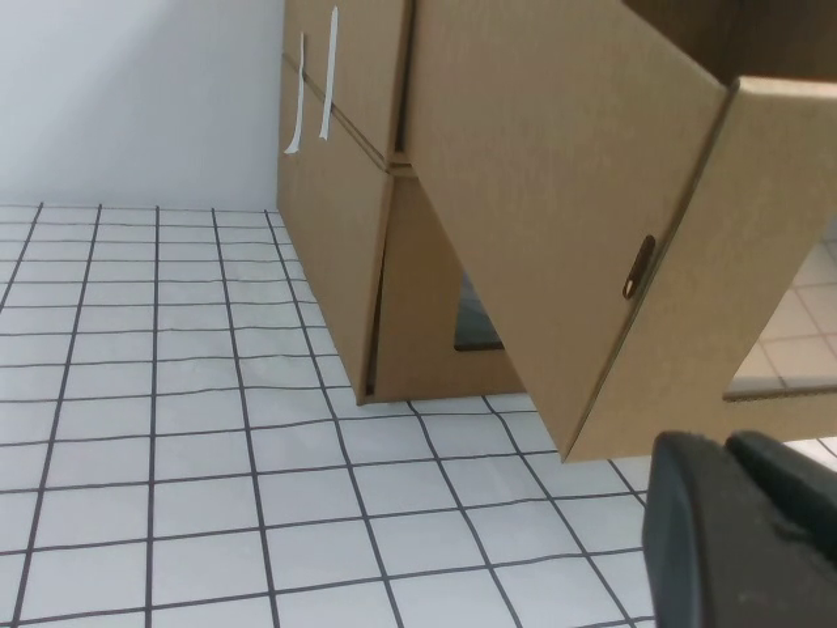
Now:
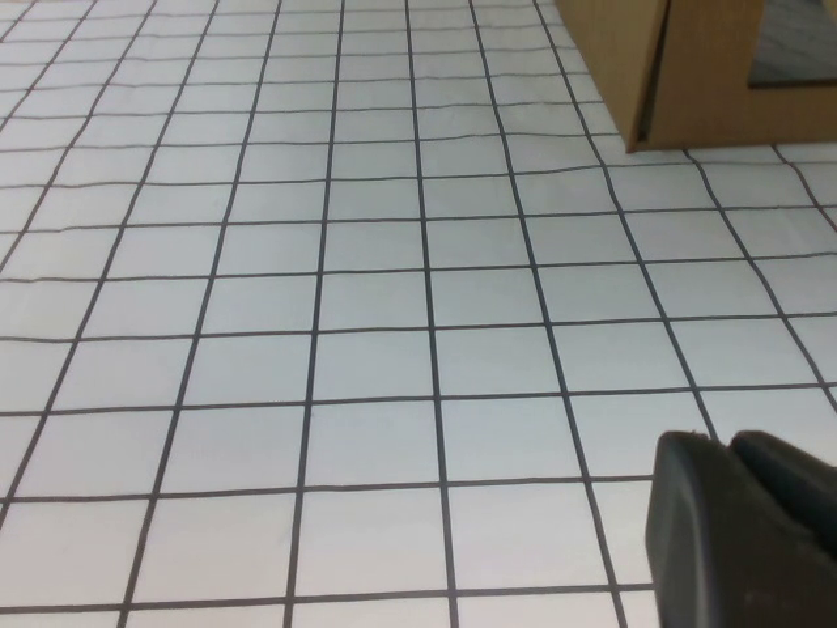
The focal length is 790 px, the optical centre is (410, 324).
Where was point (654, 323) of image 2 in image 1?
[374, 583]
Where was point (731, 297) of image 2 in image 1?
[445, 550]
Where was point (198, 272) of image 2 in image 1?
out of view
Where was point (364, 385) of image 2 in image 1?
out of view
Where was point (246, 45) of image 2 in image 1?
out of view
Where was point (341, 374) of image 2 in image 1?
out of view
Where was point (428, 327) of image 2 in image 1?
[145, 607]
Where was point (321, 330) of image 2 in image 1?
[22, 620]
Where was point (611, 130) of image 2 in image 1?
[344, 382]
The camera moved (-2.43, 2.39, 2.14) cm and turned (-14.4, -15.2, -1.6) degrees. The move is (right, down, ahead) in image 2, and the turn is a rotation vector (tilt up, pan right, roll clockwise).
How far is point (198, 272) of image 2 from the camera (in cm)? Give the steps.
In image 1: out of view, so can't triangulate
Depth by eye ≈ 34.7 cm
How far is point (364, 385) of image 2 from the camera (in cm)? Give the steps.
In image 1: out of view, so can't triangulate
Depth by eye ≈ 29.6 cm
